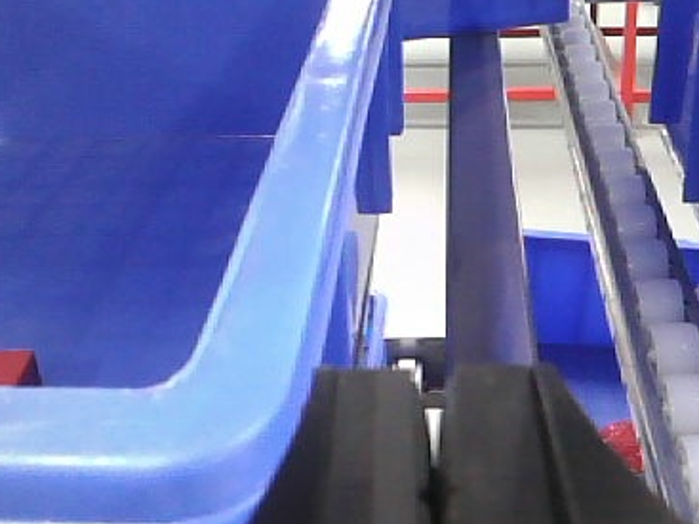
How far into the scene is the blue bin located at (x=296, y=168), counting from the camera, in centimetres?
21.0cm.
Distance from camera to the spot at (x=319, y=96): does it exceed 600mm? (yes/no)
No.
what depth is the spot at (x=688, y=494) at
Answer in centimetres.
37.4cm.
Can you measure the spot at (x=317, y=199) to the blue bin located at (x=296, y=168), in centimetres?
1.6cm.
